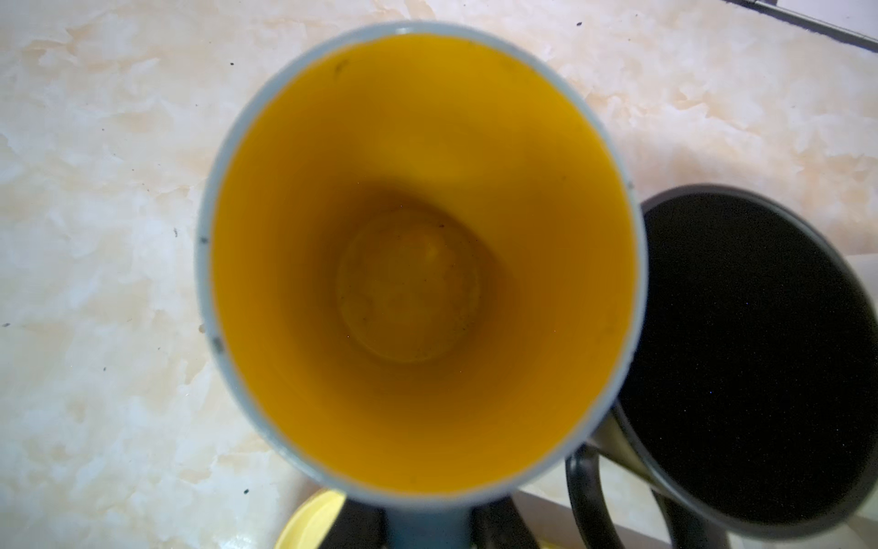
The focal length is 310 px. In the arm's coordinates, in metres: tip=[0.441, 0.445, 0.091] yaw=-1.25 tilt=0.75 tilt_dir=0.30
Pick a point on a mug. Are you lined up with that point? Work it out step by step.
Mug: pixel (778, 368)
Going straight down, the gripper lands at: (422, 436)
Error right in the picture ~ 0.114 m
Error up in the picture ~ 0.018 m
Picture right, in the arm's axes = (cos(yaw), sin(yaw)) = (cos(-1.25), sin(-1.25)) = (0.315, -0.949)
Picture up, in the arm's axes = (-sin(yaw), cos(yaw)) = (0.949, 0.315)
Move = error right * picture right + error up * picture up = 0.114 * (0.315, -0.949) + 0.018 * (0.949, 0.315) = (0.053, -0.103) m
Goal = tip + move = (0.441, 0.445) + (0.053, -0.103) = (0.494, 0.342) m
Distance to move = sqrt(0.053**2 + (-0.103)**2) = 0.116 m
Lined up (within 0.02 m)? 0.116 >= 0.02, so no
